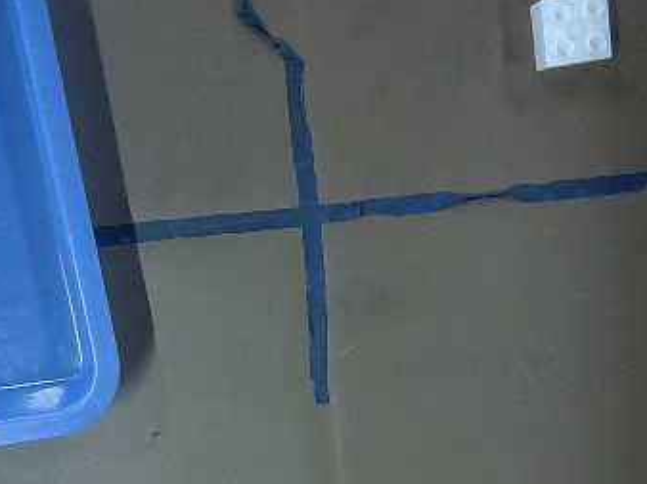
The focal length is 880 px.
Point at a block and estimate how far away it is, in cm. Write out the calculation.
Location: (571, 25)
Edge pixels: (535, 35), (609, 24)
Span in pixels = sqrt((609 - 535)^2 + (35 - 24)^2) = 75 px
Actual span ≈ 3.6 cm
Depth = focal length * actual span / span in pixels = 880 * 3.6 / 75 = 42.2 cm
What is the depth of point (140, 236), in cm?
46.1
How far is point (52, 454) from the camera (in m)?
0.486
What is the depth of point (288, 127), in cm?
45.1
